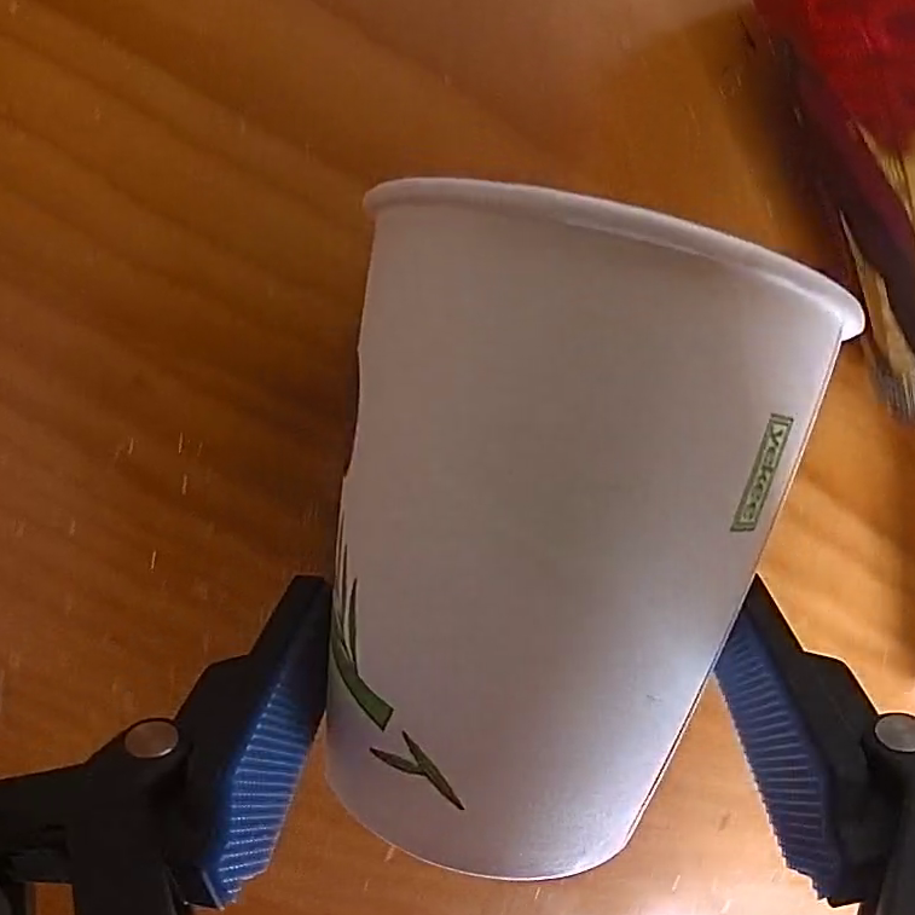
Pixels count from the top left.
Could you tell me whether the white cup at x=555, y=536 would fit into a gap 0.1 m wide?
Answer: Yes
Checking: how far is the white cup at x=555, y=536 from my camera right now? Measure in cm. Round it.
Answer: Roughly 8 cm.
